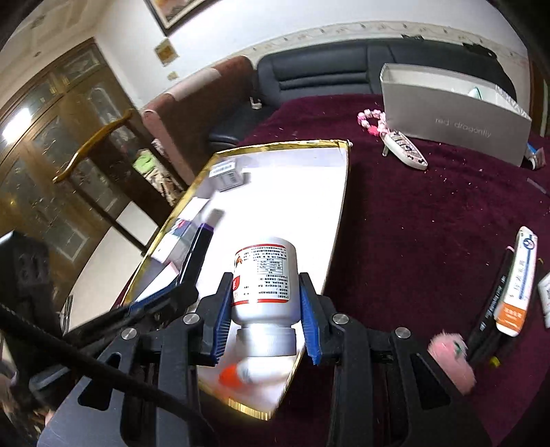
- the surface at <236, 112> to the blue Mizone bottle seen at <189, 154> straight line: No blue Mizone bottle in view
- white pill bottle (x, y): <263, 275>
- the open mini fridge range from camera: No open mini fridge in view
